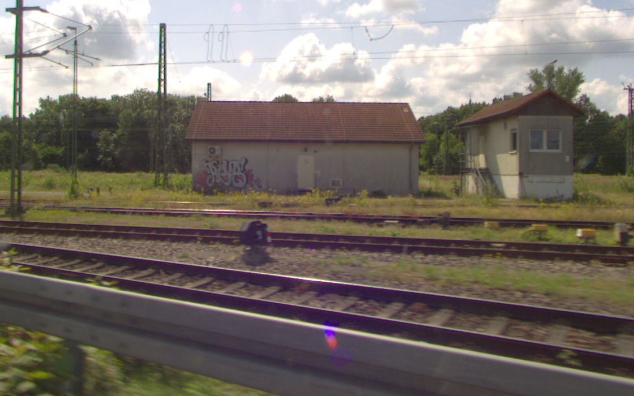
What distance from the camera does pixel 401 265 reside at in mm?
10036

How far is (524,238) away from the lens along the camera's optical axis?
1448cm

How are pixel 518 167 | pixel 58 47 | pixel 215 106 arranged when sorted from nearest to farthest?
pixel 58 47
pixel 518 167
pixel 215 106

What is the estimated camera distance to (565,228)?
1796 cm

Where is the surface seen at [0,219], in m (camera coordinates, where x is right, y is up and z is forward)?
(-9.68, -0.65, 16.45)

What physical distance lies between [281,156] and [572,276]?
28.7 m

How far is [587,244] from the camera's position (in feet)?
46.4

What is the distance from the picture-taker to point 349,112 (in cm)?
4047

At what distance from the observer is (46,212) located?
19.6 meters

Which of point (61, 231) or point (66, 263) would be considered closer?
point (66, 263)

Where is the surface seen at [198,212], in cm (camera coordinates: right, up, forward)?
(-445, -54, 2073)

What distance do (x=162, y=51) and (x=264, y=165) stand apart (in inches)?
520

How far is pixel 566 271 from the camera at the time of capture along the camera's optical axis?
9228mm

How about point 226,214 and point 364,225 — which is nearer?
point 364,225

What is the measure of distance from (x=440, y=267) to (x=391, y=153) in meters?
27.7

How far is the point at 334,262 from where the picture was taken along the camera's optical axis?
10501 millimetres

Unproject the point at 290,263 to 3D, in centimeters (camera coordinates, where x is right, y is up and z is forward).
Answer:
(-50, -114, 1017)

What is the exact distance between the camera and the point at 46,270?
863 cm

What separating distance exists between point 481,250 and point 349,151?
85.4 feet

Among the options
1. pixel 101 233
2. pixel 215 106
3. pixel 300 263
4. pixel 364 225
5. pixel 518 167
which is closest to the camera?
pixel 300 263

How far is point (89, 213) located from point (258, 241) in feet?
39.1

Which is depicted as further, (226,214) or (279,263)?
(226,214)

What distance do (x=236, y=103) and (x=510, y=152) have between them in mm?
19364
